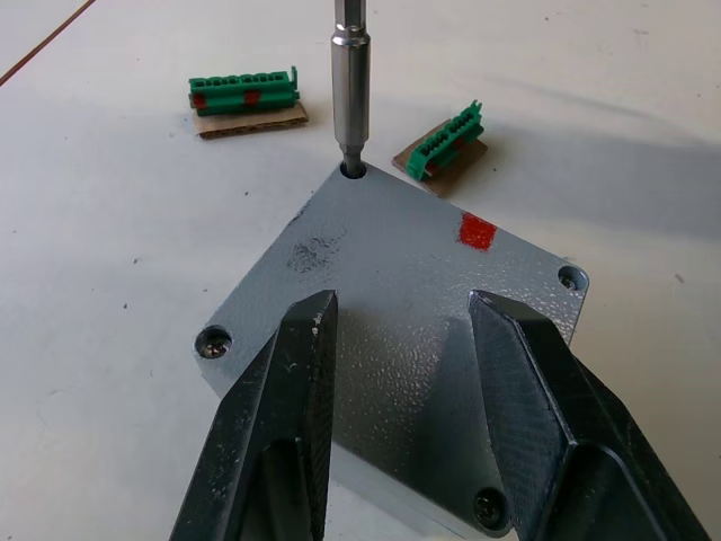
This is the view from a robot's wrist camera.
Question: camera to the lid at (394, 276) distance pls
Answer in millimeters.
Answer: around 109 mm

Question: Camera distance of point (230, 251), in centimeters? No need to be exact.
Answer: around 17 cm

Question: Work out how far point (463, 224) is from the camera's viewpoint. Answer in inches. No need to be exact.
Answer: around 5 in

